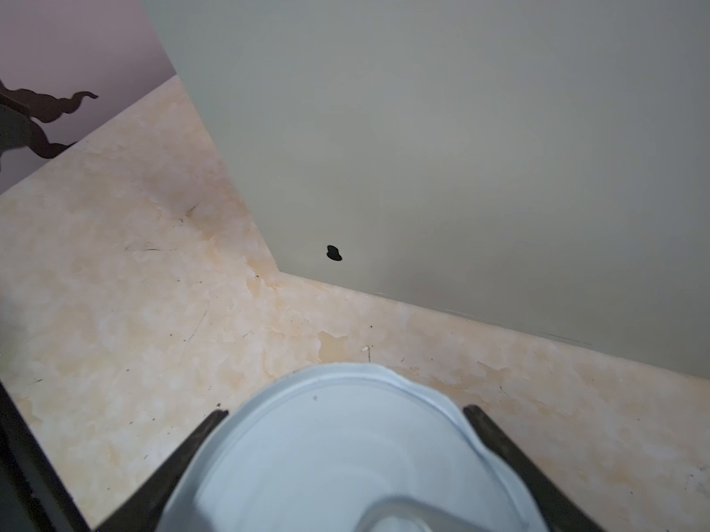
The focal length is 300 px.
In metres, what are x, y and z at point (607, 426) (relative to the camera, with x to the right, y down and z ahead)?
(0.203, 0.121, 0.254)

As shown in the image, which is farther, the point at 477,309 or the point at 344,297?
the point at 344,297

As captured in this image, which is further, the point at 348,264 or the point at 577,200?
the point at 348,264

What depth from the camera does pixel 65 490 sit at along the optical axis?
0.25 m

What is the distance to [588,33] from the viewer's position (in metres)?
0.10

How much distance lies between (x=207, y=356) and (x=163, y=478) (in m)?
0.26

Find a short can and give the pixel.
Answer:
[346, 464]

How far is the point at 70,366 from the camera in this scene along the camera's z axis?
30.2cm

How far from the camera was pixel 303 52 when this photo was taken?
5.61 inches

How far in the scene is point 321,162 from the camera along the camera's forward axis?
0.648 feet

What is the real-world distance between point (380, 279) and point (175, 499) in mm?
236

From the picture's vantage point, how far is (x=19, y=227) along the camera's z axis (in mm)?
394

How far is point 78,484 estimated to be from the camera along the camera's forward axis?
0.836 feet

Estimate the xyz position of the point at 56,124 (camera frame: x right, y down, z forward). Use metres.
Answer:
(-0.521, -0.232, 0.492)

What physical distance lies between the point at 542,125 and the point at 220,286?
0.32 m

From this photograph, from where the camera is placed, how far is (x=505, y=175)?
16.3cm

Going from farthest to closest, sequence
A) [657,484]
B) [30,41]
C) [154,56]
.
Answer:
[154,56] → [30,41] → [657,484]

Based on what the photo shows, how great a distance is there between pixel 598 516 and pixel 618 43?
0.28m
